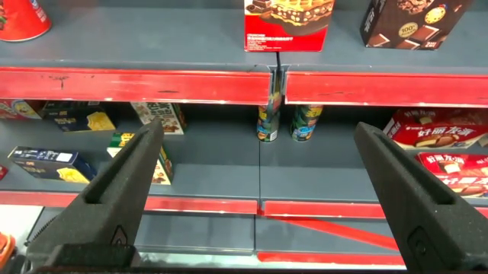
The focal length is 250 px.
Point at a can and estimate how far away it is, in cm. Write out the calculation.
Position in the image: (307, 113)
Endpoints: (293, 118), (314, 125)
Size in the image = √((314 - 293)² + (125 - 118)²) = 22 px
Physical size ≈ 6.3 cm
Distance = focal length · physical size / size in the image = 250 · 6.3 / 22 = 71.6 cm
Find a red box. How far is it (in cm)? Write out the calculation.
Position in the image: (287, 23)
Endpoints: (245, 25), (327, 25)
Size in the image = 327 - 245 = 82 px
Physical size ≈ 10.3 cm
Distance = focal length · physical size / size in the image = 250 · 10.3 / 82 = 31.4 cm
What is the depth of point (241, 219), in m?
1.047
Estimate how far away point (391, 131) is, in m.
0.707
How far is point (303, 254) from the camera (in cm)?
96.8
